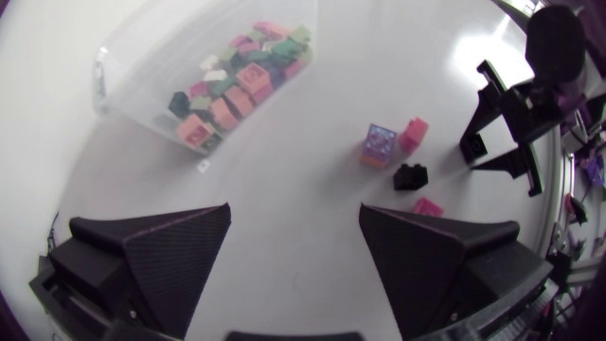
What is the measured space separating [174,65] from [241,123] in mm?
153

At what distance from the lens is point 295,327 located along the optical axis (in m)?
0.19

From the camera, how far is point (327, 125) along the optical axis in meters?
0.27

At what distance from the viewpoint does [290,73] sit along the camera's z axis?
0.30 m

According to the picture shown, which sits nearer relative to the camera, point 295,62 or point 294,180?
point 294,180

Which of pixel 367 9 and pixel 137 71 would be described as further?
pixel 367 9

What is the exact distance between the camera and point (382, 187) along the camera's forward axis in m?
0.23

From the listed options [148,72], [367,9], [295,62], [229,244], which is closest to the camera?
[148,72]

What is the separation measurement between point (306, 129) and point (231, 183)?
0.389ft

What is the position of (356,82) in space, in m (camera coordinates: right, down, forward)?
(0.091, -0.104, 0.290)

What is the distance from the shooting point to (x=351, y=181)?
0.793 ft

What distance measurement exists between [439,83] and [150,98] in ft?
1.24

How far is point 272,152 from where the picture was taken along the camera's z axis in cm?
27.1

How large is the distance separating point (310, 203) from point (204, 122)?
0.503ft

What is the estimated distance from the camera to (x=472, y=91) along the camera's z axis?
25.5 cm

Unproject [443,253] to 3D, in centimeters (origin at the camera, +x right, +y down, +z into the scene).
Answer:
(4.2, 2.8, 4.5)

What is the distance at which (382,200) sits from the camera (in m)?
0.23
